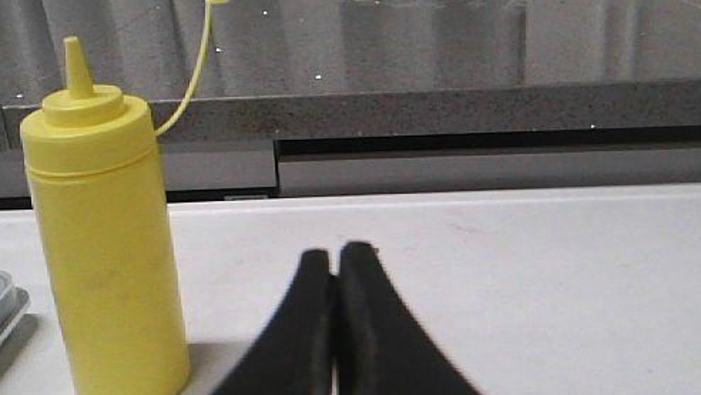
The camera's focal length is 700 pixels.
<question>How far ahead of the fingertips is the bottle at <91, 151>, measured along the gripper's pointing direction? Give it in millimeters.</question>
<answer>For the fingertips to be even with the bottle at <91, 151>, the arm must advance 201 mm.</answer>
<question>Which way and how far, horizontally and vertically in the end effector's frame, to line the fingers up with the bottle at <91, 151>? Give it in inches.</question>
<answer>To line the gripper up with the bottle at <91, 151> in its own frame, it should move 4.7 in to the left and 2.5 in down.</answer>
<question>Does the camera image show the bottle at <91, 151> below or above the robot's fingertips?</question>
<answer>The bottle at <91, 151> appears above the robot's fingertips in the camera image.</answer>
